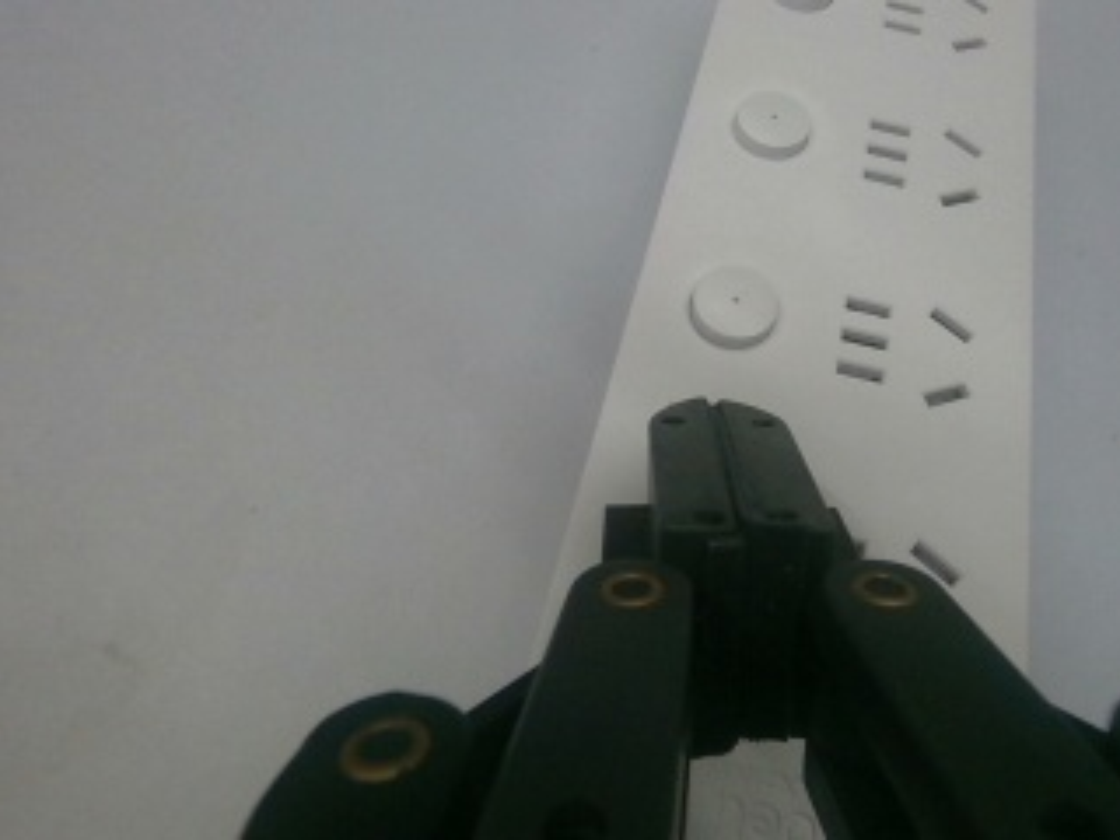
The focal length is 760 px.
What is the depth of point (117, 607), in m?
0.129
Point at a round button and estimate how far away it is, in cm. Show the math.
Position in the image: (733, 306)
Endpoints: (691, 308), (778, 308)
Apparent size = 778 − 691 = 87 px
Actual size ≈ 1.4 cm
Depth = focal length × actual size ÷ apparent size = 760 × 1.4 ÷ 87 = 12.2 cm
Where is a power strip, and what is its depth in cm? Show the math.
Position in the image: (834, 299)
Endpoints: (636, 300), (1030, 332)
Apparent size = √((1030 − 636)² + (332 − 300)²) = 395 px
Actual size ≈ 6.6 cm
Depth = focal length × actual size ÷ apparent size = 760 × 6.6 ÷ 395 = 12.7 cm
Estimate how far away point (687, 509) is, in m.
0.075
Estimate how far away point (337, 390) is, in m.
0.148
